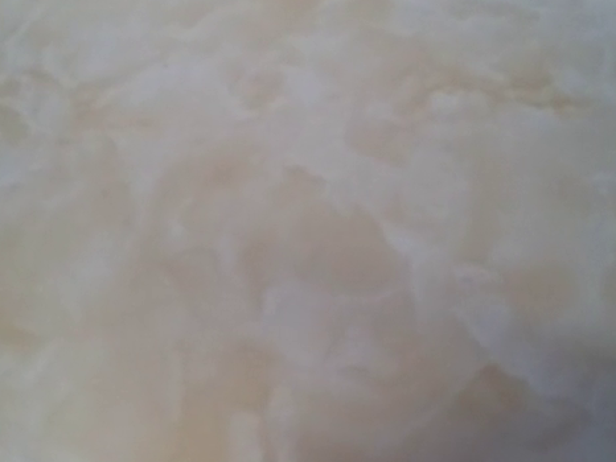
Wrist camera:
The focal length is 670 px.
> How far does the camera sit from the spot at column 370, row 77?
Looks like 0.147 m.
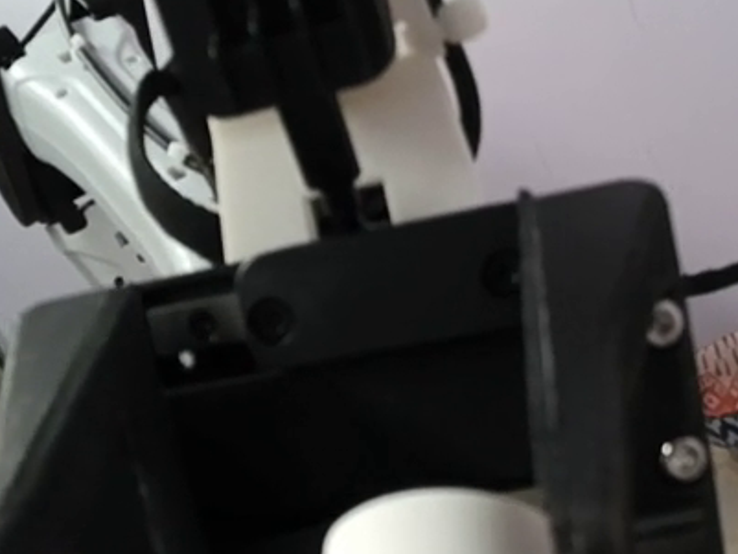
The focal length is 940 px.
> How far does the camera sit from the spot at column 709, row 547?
Looks like 0.131 m.
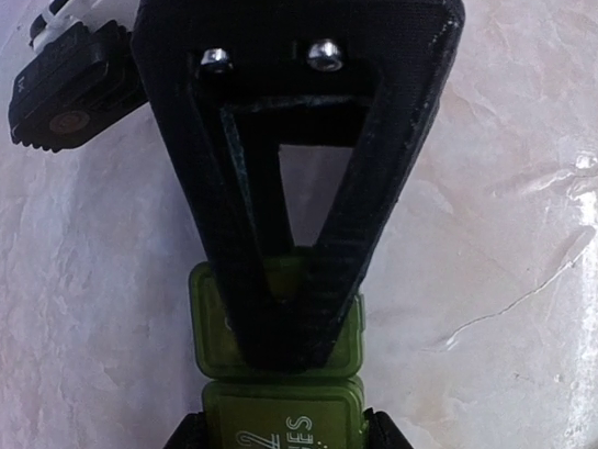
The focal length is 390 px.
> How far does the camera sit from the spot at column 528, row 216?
Looks like 0.135 m.
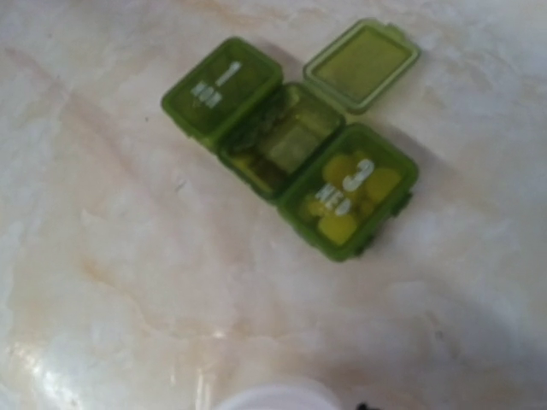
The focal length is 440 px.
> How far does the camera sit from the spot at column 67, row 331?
Looks like 0.155 m.
